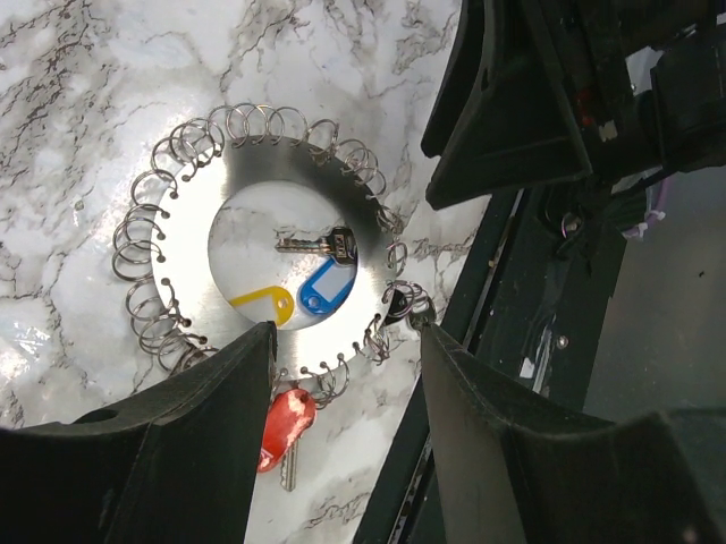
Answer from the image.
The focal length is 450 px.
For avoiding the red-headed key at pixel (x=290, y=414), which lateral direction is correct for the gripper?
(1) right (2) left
(1) right
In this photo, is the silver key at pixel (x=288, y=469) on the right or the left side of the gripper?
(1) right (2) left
(2) left
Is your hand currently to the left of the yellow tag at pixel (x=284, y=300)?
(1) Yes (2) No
(2) No
